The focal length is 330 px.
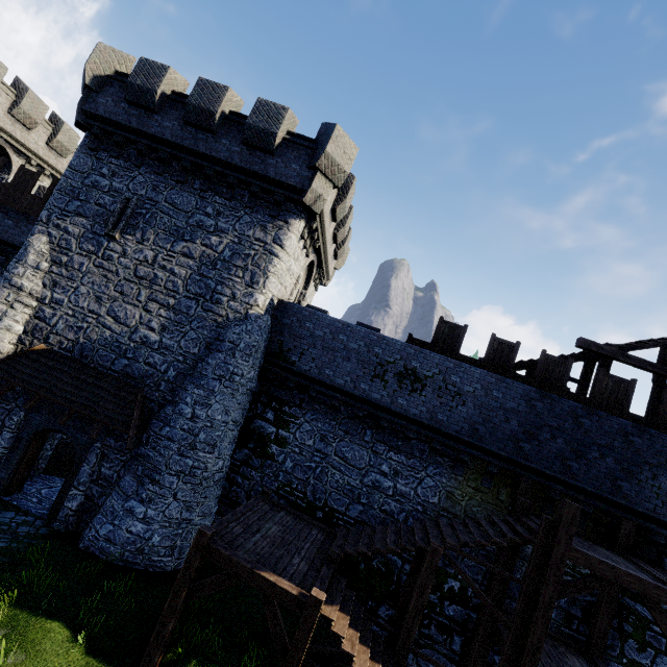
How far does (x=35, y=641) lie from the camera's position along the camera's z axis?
7.37m

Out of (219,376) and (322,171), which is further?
(322,171)

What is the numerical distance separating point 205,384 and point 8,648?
7.20 metres

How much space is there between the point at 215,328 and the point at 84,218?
23.0 feet

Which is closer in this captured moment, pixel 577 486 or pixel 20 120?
pixel 577 486

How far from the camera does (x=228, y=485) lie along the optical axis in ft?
44.0

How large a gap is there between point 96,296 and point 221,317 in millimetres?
4908

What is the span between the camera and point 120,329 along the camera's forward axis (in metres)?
12.5

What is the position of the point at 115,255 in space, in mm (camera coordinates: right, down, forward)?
(-8480, -3016, 12953)

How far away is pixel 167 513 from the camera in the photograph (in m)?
10.7

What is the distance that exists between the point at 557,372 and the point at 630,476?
3.80 metres

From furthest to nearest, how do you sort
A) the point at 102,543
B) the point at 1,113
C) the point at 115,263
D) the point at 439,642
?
the point at 1,113, the point at 115,263, the point at 439,642, the point at 102,543

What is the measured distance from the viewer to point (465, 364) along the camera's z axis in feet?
40.4

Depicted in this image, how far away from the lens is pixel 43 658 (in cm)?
716

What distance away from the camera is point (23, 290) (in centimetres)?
1259

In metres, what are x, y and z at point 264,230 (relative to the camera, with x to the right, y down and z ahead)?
(-2.70, -4.00, 13.00)

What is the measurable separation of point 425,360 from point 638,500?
305 inches

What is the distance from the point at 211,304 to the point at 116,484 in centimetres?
709

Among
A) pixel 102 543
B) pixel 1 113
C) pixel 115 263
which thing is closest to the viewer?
pixel 102 543

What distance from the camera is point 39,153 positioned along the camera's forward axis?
69.7 feet

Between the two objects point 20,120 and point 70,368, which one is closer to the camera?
point 70,368

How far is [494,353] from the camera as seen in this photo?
13.1m

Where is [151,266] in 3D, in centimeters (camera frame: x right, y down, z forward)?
(-701, -259, 1286)
